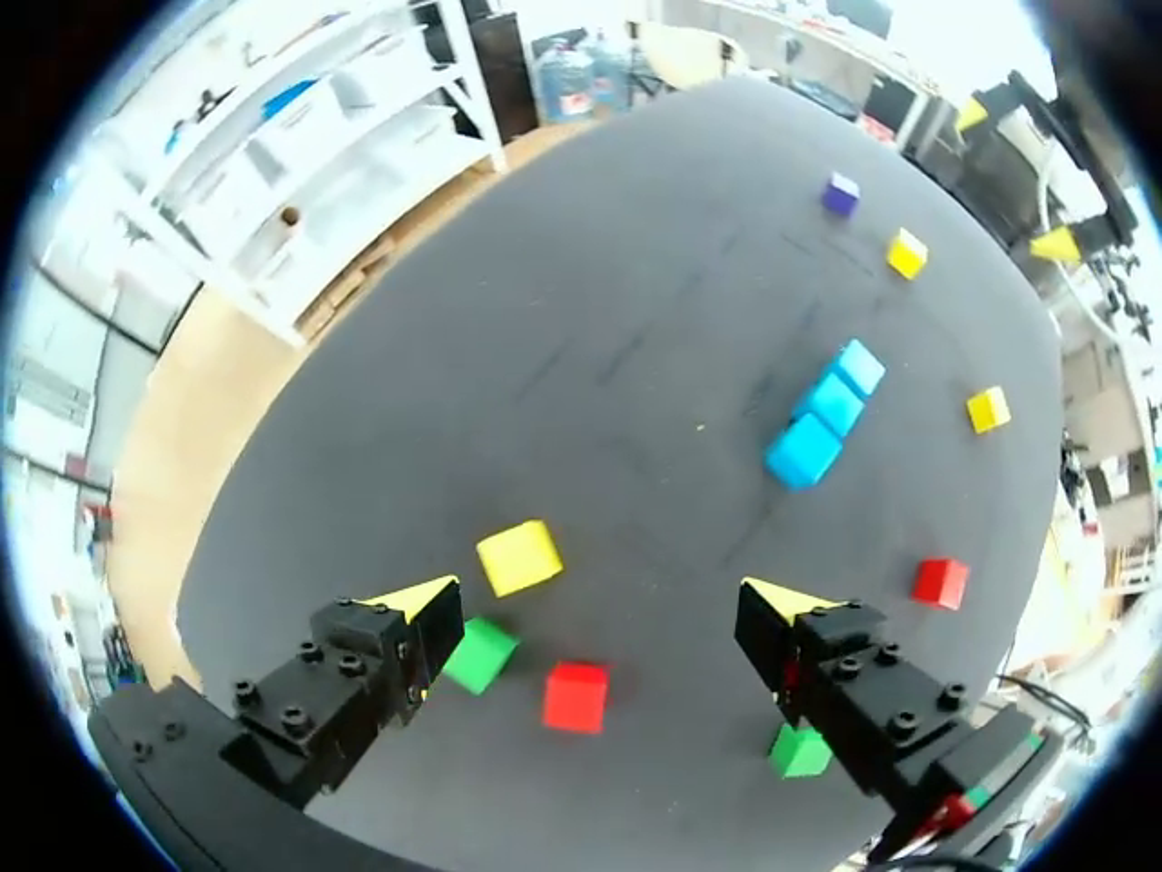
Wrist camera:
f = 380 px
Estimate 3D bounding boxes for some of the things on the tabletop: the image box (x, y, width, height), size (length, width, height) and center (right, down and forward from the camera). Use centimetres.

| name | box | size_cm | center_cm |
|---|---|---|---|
| red cube | [543, 663, 65, 71] | [3.5, 3.1, 2.9] | [-0.4, 14.2, 17.4] |
| yellow cube | [478, 520, 85, 78] | [3.7, 3.1, 2.9] | [-3.2, 6.5, 19.8] |
| blue cube | [766, 412, 76, 78] | [3.6, 3.4, 2.9] | [12.8, 1.0, 19.9] |

